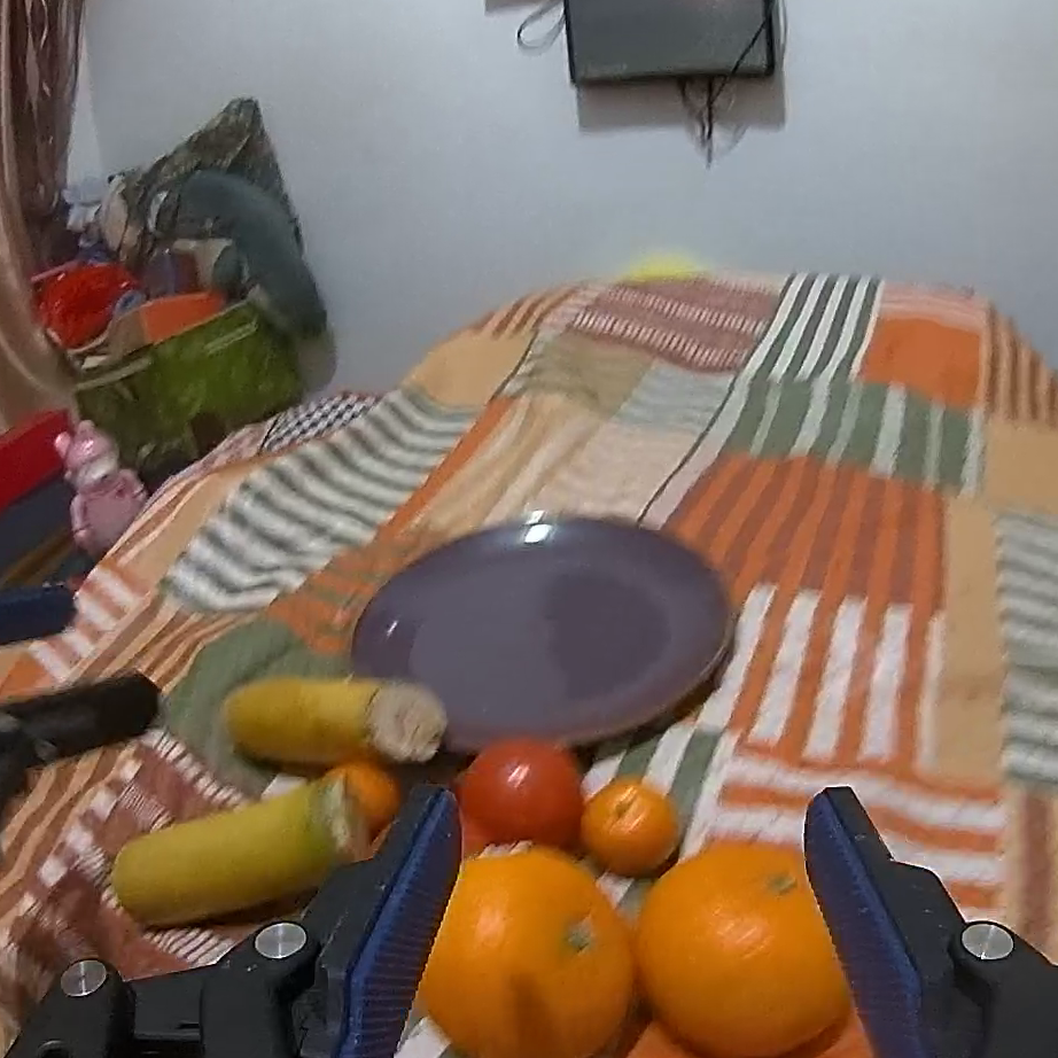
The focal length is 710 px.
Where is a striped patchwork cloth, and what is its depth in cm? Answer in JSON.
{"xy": [970, 638], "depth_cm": 32.6}
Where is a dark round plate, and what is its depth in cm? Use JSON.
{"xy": [549, 628], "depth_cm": 35.9}
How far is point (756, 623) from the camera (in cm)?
34.7
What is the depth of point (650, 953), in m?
0.180
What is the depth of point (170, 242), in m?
1.255
